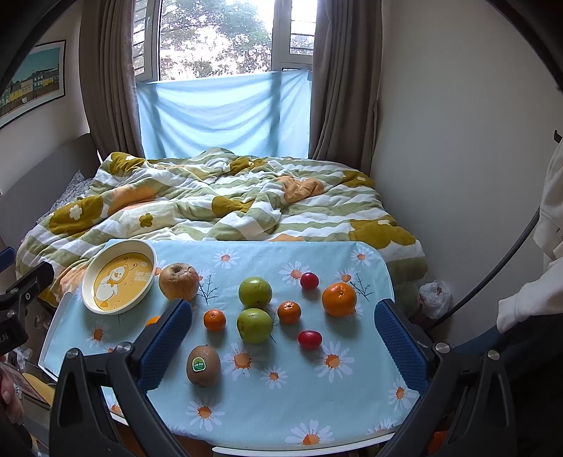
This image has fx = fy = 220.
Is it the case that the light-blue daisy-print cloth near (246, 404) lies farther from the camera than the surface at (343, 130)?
No.
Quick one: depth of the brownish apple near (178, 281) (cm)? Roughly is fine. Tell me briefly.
31 centimetres from the camera.
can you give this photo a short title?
fruit on a daisy-print tablecloth
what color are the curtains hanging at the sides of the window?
the curtains are a dark grayish brown.
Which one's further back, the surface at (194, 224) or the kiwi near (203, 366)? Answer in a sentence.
The surface at (194, 224) is further away.
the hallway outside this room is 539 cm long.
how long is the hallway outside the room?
the hallway is 539 cm long.
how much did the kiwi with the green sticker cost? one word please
unknown
